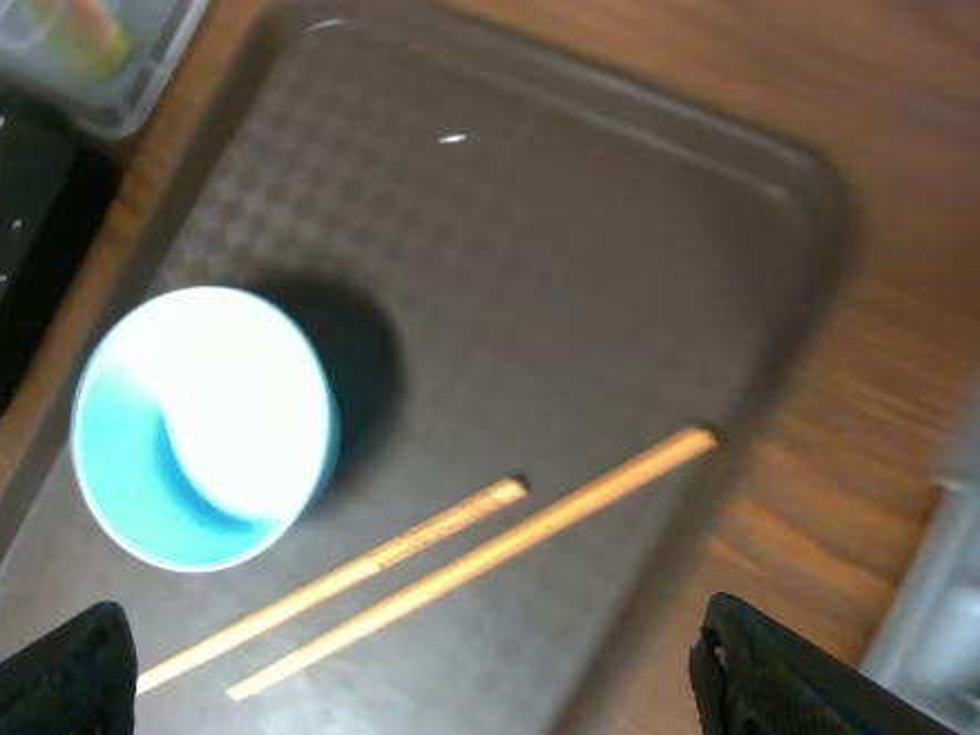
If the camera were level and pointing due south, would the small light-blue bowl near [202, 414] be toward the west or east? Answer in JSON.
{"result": "east"}
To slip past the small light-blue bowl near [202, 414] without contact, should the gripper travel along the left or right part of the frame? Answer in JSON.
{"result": "right"}
